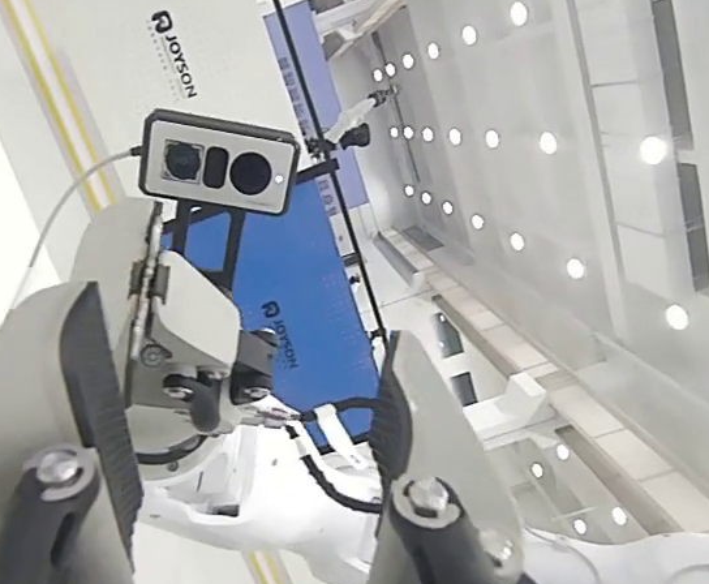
1. From the camera's point of view, is the spot at (145,174) or the spot at (0,90) farther away?
A) the spot at (145,174) B) the spot at (0,90)
B
2. Distance from the spot at (535,46) to the spot at (660,128)?
A) 0.85 metres B) 0.47 metres C) 1.54 metres D) 2.79 metres
C
3. Can you estimate how far the spot at (383,142) is from the spot at (0,90)?
A) 1.47 metres B) 5.69 metres C) 2.89 metres
B
4. Along the viewing direction, how far away is the spot at (660,128)?
A) 5.48 metres B) 3.82 metres C) 2.66 metres D) 7.86 metres
A
5. Depth ordering question: the spot at (383,142) in front of the spot at (1,63) relative to the camera?
A) Yes B) No
B
6. For this image, determine the depth of the spot at (535,46).
A) 6.36 metres B) 3.67 metres
A
7. What's the camera's distance to the spot at (631,257)?
A) 2.84 metres B) 1.94 metres C) 6.04 metres D) 4.14 metres
C
